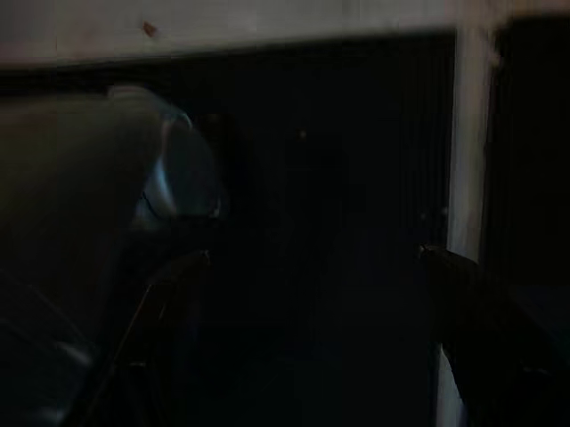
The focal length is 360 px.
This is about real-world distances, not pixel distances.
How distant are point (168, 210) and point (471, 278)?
8.16 inches

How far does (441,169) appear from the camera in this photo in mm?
448

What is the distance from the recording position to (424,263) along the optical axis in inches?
4.18

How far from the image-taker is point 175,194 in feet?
0.796

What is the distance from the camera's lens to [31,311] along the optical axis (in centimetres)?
12.6

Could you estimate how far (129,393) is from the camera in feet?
0.219

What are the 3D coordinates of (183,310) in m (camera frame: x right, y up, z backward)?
(-0.024, -0.024, -0.085)

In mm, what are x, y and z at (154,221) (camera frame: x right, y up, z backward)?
(-95, -9, -262)

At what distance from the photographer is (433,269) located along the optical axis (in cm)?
10.0

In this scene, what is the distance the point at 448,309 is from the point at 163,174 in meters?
0.188

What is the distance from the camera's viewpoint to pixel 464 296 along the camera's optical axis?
8.5 cm

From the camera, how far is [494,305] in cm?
7.7

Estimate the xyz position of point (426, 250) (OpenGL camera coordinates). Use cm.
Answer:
(4.2, -1.2, -10.7)

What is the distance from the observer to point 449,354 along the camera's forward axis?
9.0 cm

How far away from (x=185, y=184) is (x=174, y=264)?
168 millimetres

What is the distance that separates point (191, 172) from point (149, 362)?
0.200m
